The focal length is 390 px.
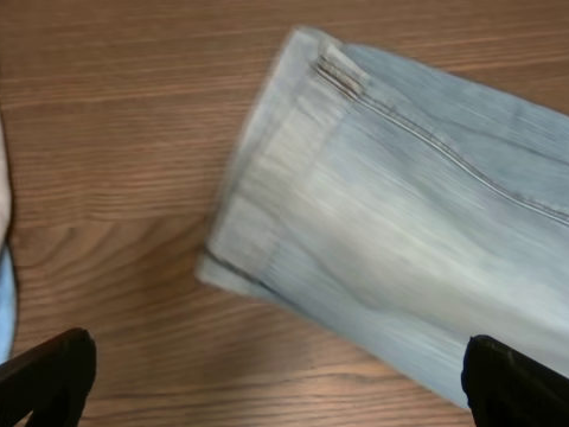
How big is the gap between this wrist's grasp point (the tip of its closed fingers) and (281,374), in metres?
0.20

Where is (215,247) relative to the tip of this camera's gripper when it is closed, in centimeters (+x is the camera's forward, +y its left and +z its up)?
(18.4, 4.9, 0.9)

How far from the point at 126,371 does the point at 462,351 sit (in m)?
0.25

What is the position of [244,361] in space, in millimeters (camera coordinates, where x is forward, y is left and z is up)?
(276, 29, -106)

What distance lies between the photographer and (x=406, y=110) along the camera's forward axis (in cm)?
29.5

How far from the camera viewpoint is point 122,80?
0.28 m

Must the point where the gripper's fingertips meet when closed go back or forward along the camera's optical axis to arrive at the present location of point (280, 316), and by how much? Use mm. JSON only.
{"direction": "forward", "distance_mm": 185}

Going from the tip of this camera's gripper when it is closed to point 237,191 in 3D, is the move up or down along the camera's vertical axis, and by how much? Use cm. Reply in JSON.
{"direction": "up", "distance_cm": 5.0}

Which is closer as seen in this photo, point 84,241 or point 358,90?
point 84,241

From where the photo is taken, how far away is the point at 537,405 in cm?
7.0

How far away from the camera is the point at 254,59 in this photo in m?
0.29

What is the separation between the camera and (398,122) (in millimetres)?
294

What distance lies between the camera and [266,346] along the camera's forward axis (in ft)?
0.91

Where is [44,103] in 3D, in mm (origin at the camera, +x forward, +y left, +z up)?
(275, 174, 79)

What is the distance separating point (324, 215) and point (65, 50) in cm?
22.5

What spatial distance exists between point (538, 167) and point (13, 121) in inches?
15.59

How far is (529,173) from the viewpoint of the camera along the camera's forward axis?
300mm

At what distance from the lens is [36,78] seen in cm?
27.5

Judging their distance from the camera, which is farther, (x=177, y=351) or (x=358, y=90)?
(x=358, y=90)

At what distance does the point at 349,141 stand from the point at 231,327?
162mm

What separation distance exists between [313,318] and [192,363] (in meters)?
0.09

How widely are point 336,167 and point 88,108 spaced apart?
186mm

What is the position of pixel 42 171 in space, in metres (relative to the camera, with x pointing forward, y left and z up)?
(0.272, 0.173, 0.030)

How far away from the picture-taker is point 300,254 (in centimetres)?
28.3
